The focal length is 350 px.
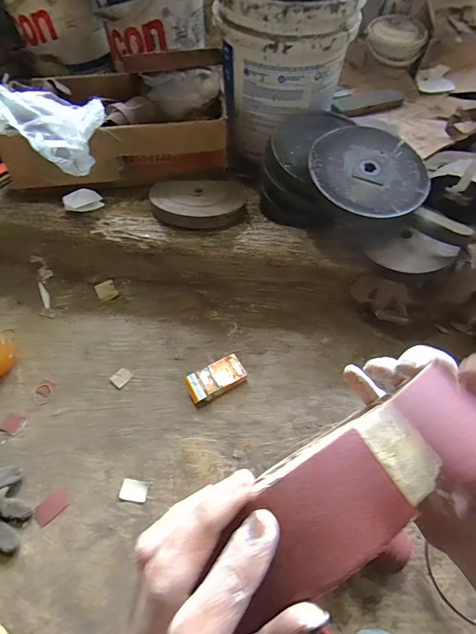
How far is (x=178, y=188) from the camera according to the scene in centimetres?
79.9

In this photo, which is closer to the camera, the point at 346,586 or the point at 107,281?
the point at 346,586

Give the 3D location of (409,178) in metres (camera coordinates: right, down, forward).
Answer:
(0.322, -0.261, 0.666)

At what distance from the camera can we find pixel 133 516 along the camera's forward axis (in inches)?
21.65

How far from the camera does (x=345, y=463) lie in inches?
5.89

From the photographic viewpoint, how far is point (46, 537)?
1.744 ft

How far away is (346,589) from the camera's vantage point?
0.504 metres

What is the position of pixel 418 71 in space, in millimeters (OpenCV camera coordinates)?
(593, -806, 1163)

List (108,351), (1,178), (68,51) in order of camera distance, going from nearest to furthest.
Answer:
(108,351)
(1,178)
(68,51)

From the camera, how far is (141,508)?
556 mm

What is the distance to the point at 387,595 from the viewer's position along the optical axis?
1.654 ft

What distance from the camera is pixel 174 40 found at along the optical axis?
0.952 meters

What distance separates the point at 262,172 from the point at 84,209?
0.385 m

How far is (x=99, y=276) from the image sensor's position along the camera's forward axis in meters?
0.783

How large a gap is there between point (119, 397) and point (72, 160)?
1.507ft

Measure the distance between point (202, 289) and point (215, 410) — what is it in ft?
0.872

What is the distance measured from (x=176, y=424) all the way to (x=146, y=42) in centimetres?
98.2

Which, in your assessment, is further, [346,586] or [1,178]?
[1,178]

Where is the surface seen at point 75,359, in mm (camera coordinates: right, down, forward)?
(-315, 82, 687)

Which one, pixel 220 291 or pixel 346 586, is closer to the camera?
pixel 346 586

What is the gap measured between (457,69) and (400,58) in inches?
9.14

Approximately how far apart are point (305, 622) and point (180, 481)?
49.3 cm

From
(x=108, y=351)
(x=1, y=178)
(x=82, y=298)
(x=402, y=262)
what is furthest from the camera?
(x=1, y=178)
